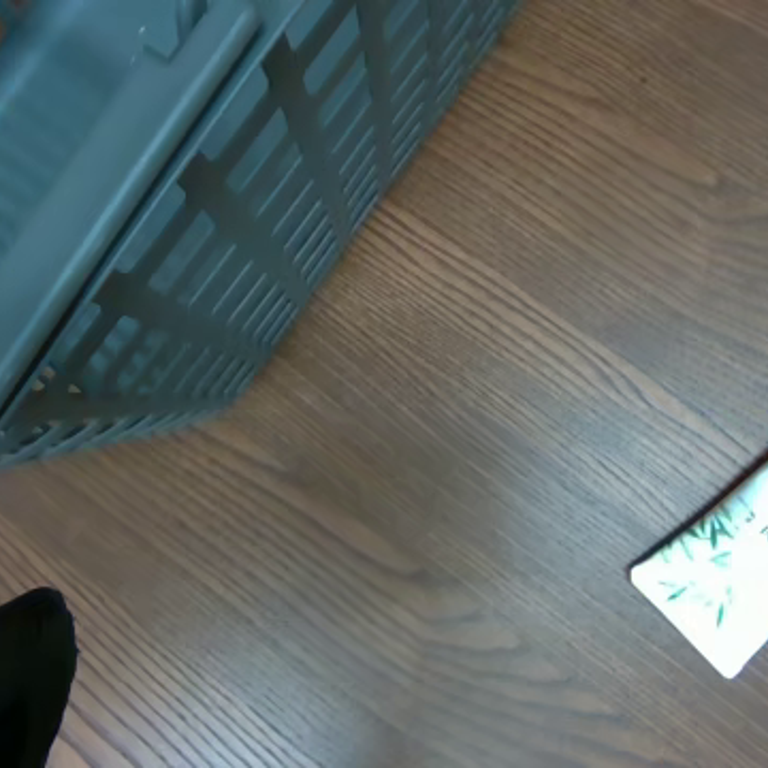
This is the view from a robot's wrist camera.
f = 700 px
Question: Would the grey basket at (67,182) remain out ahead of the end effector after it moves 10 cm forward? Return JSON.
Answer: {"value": false}

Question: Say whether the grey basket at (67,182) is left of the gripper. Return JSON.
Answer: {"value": true}

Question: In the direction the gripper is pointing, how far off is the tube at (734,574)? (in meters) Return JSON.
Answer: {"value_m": 0.209}

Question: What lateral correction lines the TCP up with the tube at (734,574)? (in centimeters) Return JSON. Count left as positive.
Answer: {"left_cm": -16.0}

